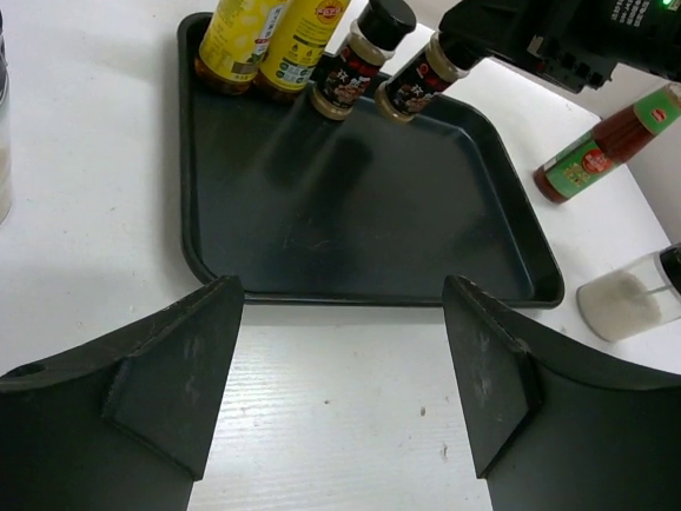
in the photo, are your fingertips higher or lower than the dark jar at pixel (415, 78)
Lower.
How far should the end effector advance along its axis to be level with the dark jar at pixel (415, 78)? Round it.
24 cm.
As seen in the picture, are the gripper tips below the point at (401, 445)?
No.
